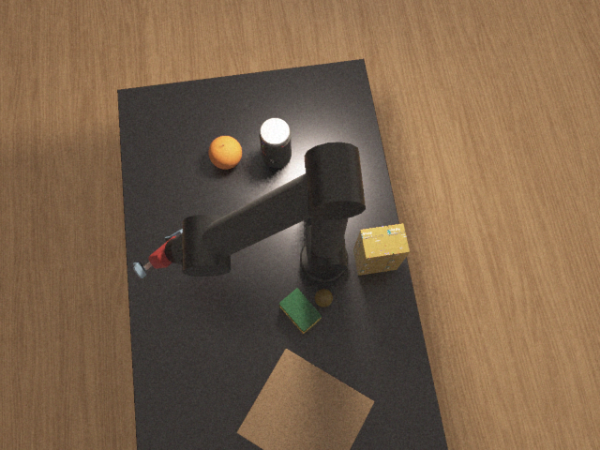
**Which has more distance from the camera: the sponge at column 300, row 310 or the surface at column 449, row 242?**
the surface at column 449, row 242

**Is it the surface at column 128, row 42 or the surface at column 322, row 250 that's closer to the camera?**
the surface at column 322, row 250

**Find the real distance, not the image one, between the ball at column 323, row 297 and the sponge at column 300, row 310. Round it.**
6 centimeters

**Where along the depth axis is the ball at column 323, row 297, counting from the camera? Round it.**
128 centimeters

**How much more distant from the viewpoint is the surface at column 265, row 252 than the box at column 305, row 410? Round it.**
19 centimeters

